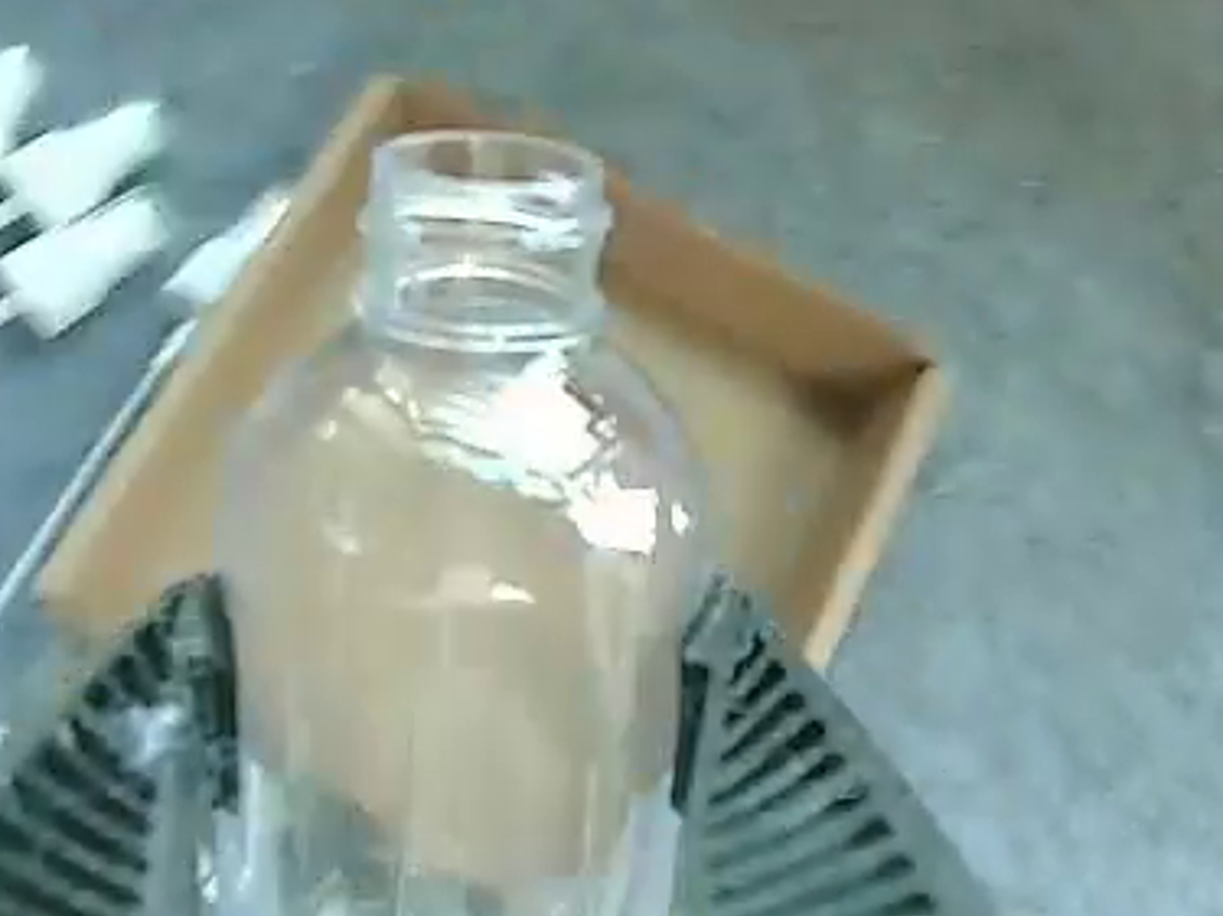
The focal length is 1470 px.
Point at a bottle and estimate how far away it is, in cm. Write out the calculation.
Location: (461, 559)
Edges: (236, 631), (679, 645)
Size in pixels = sqrt((679 - 236)**2 + (645 - 631)**2) = 443 px
Physical size ~ 3.5 cm
Distance = focal length * physical size / size in pixels = 1470 * 3.5 / 443 = 11.6 cm
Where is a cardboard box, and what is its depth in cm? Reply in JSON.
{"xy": [810, 405], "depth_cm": 37.9}
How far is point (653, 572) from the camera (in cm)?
11.1
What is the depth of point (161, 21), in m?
0.401
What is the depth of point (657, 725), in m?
0.115
